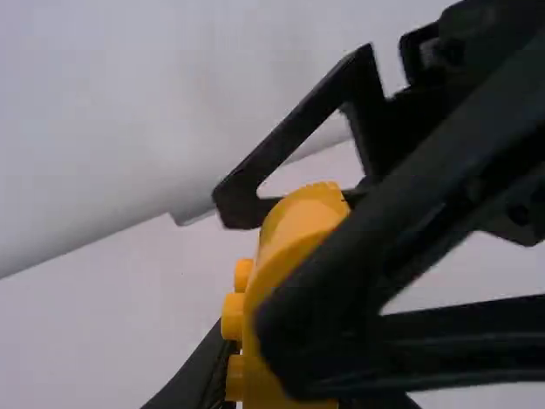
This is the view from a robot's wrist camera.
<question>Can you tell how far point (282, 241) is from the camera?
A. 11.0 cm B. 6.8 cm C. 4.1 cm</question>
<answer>B</answer>
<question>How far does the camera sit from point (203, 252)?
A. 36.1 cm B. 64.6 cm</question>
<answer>A</answer>
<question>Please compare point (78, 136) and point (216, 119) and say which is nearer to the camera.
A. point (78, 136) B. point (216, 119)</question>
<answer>A</answer>
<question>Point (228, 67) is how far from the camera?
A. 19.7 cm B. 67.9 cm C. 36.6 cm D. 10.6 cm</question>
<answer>C</answer>
